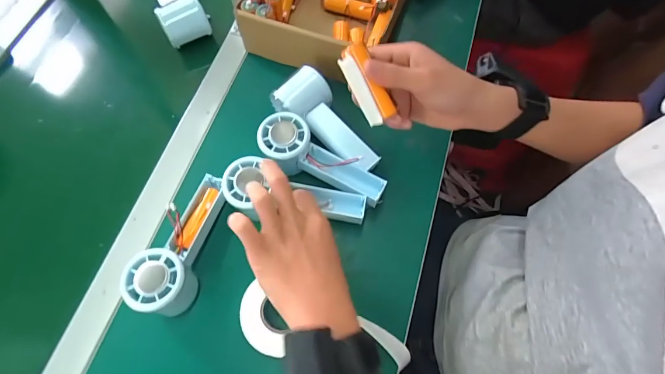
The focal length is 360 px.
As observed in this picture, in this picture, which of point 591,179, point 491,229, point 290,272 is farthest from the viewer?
point 491,229

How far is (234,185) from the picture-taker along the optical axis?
0.37 m

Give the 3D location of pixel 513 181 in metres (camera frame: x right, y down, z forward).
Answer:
(0.591, -0.019, 1.211)

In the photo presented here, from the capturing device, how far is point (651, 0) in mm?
699

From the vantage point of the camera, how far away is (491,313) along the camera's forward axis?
1.279 feet

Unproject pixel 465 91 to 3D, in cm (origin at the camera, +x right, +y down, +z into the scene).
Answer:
(11.9, -8.6, 33.1)

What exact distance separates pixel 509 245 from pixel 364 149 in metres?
0.20

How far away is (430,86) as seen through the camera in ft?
1.04

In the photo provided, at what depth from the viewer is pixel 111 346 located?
37.5cm

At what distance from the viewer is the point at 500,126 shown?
14.21 inches

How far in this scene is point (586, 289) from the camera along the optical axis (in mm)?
339

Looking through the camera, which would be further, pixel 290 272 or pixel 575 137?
pixel 575 137

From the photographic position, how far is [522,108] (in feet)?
1.14

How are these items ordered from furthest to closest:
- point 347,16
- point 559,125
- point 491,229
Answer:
point 347,16, point 491,229, point 559,125

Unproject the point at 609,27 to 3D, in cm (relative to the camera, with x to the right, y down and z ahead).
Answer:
(55.2, -31.9, 73.9)

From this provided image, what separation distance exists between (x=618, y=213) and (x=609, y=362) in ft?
0.40

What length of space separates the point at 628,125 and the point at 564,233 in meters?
0.14

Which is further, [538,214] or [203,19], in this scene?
[203,19]

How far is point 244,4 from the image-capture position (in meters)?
0.43

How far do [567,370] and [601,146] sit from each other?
22.2 cm

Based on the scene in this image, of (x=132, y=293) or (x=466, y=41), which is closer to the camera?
(x=132, y=293)

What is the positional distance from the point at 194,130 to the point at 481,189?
1029mm

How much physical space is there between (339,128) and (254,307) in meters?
0.22
